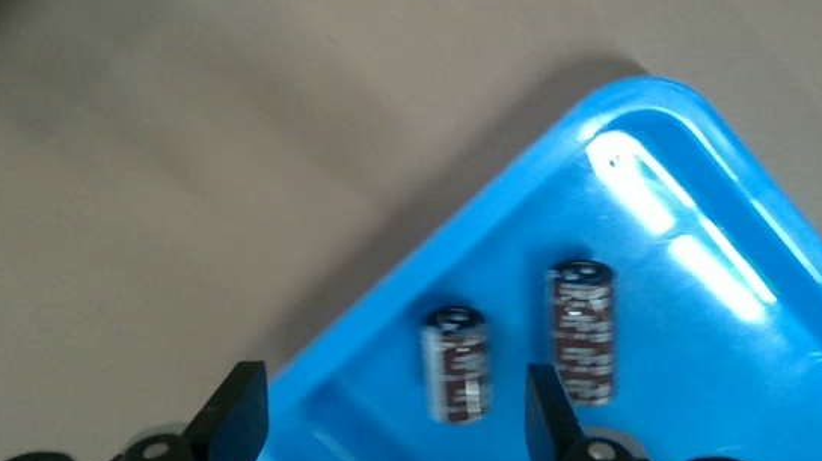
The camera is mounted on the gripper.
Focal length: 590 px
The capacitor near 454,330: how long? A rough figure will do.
5 centimetres
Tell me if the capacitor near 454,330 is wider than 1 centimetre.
Yes
